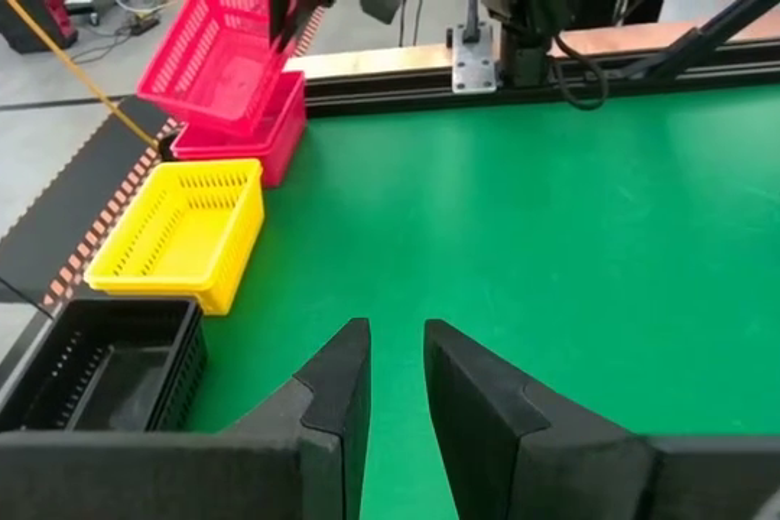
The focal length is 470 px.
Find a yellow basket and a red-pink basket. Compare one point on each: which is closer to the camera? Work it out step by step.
Yellow basket: at (176, 250), depth ≈ 46.1 cm
Red-pink basket: at (214, 70), depth ≈ 52.0 cm
Comparison: 46.1 < 52.0
Answer: yellow basket
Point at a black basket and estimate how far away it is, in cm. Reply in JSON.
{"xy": [111, 374], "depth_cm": 37.8}
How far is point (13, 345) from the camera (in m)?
1.585
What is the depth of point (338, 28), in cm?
274.6
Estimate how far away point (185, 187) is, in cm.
47.8
